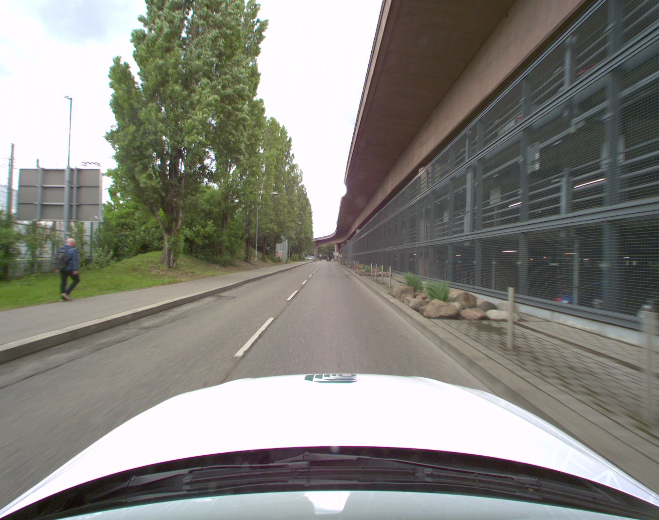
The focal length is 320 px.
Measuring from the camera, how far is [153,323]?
24.1ft

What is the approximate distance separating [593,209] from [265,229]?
118 ft

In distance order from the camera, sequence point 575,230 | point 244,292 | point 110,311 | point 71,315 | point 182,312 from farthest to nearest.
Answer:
1. point 244,292
2. point 182,312
3. point 110,311
4. point 71,315
5. point 575,230

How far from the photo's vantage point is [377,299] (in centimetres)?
1127

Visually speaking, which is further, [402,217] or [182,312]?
[402,217]

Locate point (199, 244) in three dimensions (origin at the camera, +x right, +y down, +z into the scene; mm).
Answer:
(-11908, -1359, 28905)

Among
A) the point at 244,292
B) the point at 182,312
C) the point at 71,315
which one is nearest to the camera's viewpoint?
the point at 71,315

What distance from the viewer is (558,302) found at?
6.70 metres

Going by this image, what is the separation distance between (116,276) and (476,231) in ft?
54.0

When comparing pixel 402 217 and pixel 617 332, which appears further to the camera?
pixel 402 217

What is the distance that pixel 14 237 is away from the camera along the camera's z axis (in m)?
11.5

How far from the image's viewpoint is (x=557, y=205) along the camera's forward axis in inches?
282

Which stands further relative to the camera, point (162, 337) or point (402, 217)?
point (402, 217)

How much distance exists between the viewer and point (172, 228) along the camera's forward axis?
1972cm

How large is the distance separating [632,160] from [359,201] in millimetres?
45870

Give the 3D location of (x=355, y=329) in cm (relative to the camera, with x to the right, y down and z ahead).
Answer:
(54, 143, 660)

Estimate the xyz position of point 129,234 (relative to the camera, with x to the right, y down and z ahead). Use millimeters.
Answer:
(-15569, -1952, 24451)

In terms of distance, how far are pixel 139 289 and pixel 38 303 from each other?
4262mm

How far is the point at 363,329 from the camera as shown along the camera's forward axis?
664cm

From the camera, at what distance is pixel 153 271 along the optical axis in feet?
59.7

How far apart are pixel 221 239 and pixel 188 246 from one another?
119 inches

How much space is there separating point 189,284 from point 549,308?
1406 cm

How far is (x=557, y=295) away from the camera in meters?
6.77
